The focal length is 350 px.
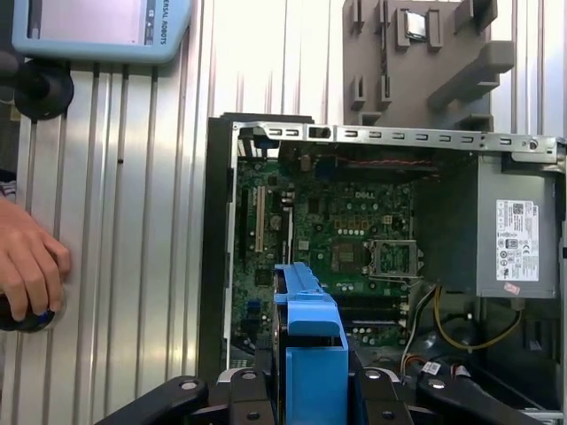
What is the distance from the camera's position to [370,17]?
0.49 meters

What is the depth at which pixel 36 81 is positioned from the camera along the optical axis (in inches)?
17.73

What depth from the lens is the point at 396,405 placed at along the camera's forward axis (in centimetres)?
9.6

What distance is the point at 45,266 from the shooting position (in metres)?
0.42

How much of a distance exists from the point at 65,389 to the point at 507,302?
0.58 m

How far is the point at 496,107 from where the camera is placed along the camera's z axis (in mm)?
507

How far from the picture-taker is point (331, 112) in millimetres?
496

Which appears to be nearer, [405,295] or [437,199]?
[437,199]

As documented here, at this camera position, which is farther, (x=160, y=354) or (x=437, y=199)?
(x=160, y=354)

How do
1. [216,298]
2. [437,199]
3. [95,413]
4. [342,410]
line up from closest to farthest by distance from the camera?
[342,410] → [216,298] → [437,199] → [95,413]

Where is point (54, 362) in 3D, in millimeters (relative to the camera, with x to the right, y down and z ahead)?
(-303, 193, 463)

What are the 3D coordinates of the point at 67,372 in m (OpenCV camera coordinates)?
(-0.286, 0.206, 0.463)

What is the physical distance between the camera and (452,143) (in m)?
0.32

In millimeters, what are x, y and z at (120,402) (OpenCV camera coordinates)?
(-214, 246, 462)

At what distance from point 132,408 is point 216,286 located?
21.2 cm

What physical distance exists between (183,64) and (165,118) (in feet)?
0.27

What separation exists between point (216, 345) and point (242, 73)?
1.205ft

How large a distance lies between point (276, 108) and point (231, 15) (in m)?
0.15

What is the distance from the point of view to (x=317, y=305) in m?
0.13

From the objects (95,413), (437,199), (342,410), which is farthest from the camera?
(95,413)

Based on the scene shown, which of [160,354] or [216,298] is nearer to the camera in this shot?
[216,298]

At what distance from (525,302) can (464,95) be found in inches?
11.09

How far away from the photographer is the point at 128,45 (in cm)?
45.6
